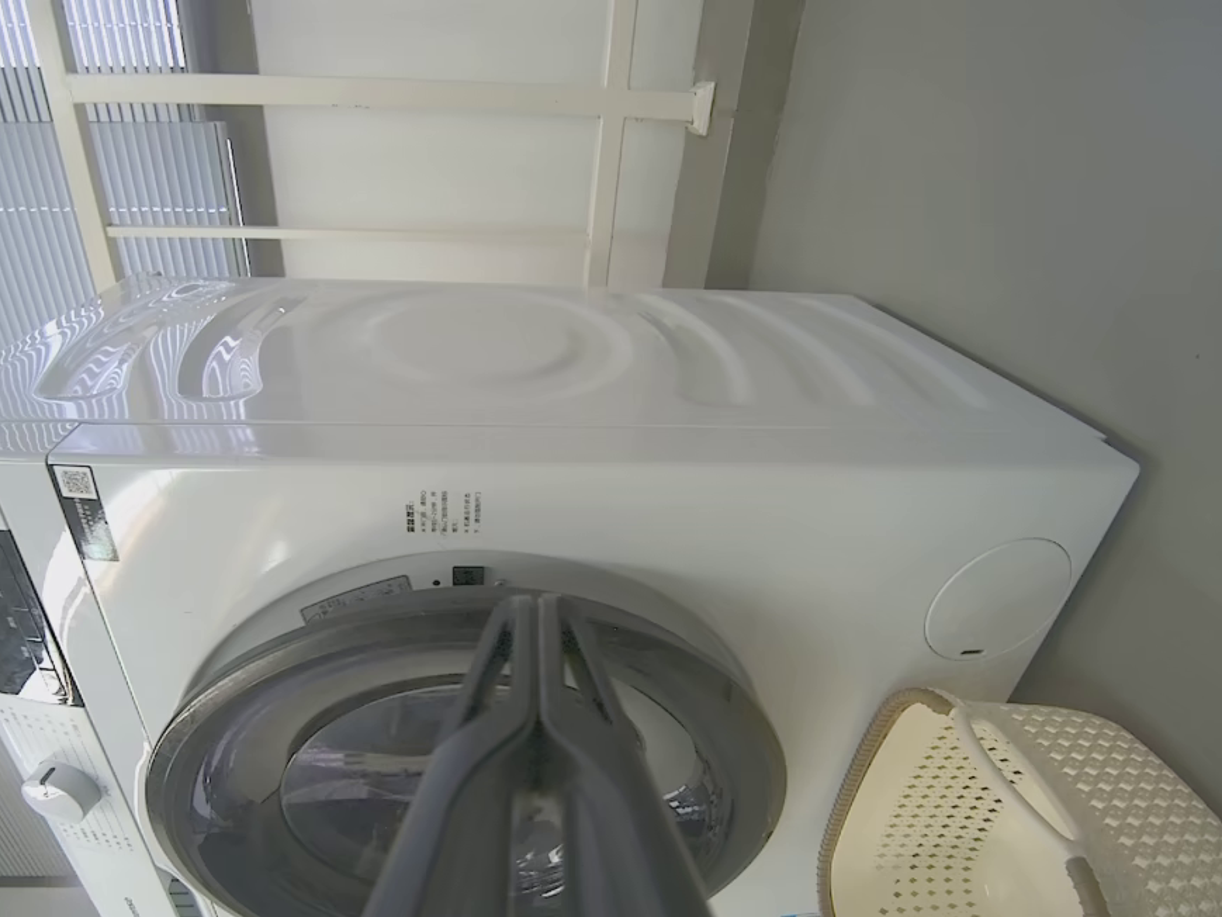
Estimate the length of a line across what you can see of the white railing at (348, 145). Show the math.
Physical span: about 82.0 cm
Opposite edges: (59, 145), (622, 145)
Span in the image = 622 - 59 = 563 px
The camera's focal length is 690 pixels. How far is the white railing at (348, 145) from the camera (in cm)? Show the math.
Depth = focal length * physical span / span in the image = 690 * 82.0 / 563 = 100.5 cm
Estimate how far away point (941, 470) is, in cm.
39.9
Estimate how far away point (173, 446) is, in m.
0.39
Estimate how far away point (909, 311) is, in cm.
66.3
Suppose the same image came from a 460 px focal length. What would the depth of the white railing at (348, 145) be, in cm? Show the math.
Depth = focal length * physical span / span in the image = 460 * 82.0 / 563 = 67.0 cm
